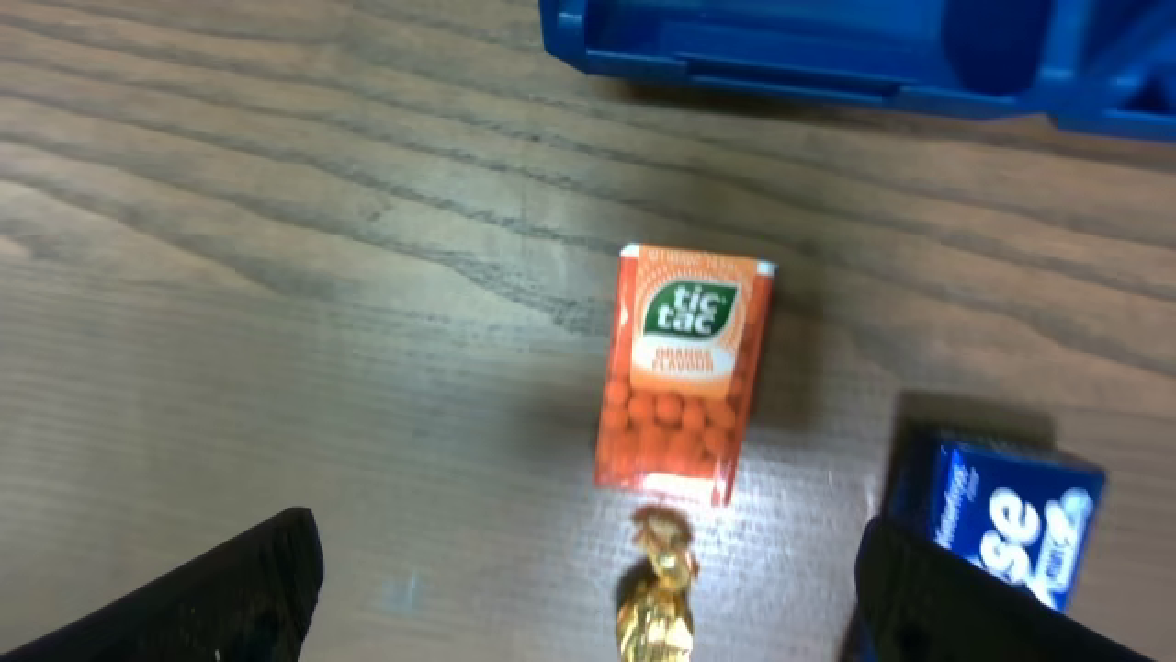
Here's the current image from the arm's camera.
Suppose the blue mint pack and the gold-wrapped sweet trade spots. Would the blue mint pack then be the one farther left in the image?

yes

A tight bounding box around the gold-wrapped sweet must grow to also include the blue mint pack. Which side edge has to be pushed outward, the left or right one?

right

If you cut the photo in half but wanted to keep the part of the blue tray near x=958, y=57, which half would you throw away, right or left?

left

